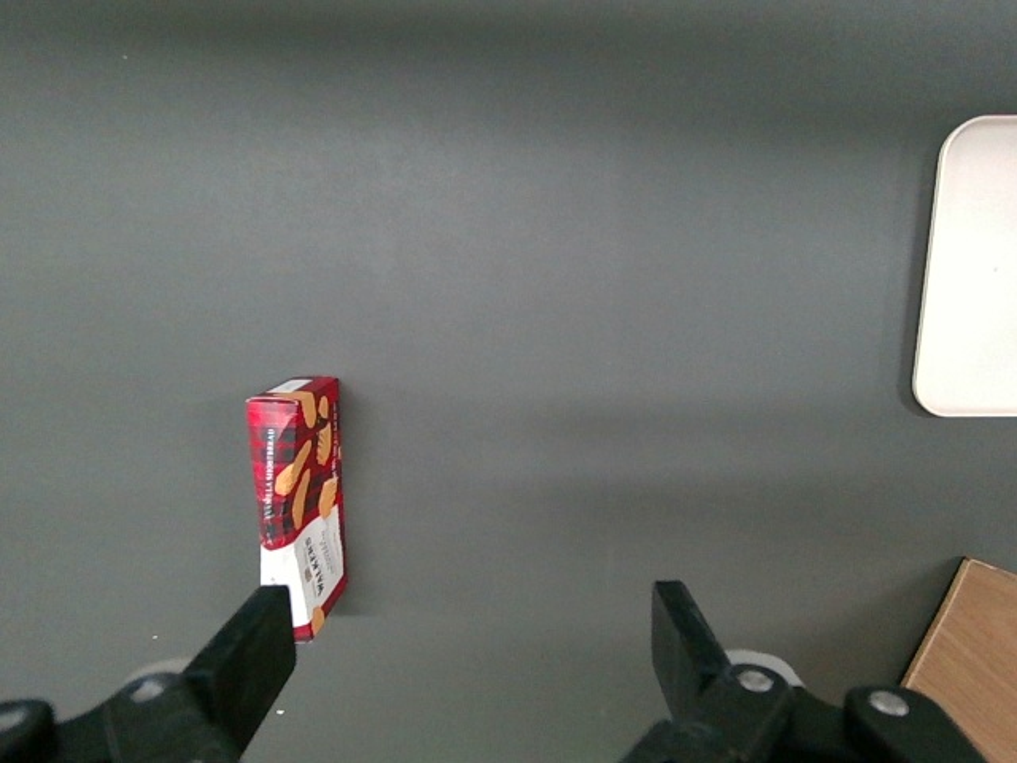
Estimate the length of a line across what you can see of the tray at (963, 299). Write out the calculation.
Real size ≈ 25.2 cm
Edges: (963, 123), (963, 417)
Apparent size = 417 − 123 = 294 px
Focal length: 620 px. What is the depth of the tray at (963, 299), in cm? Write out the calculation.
Distance = focal length × real size / apparent size = 620 × 25.2 / 294 = 53.1 cm
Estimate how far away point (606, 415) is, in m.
0.55
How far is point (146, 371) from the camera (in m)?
0.54
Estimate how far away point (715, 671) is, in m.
0.10
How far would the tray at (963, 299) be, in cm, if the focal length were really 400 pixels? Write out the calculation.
Distance = focal length × real size / apparent size = 400 × 25.2 / 294 = 34.3 cm
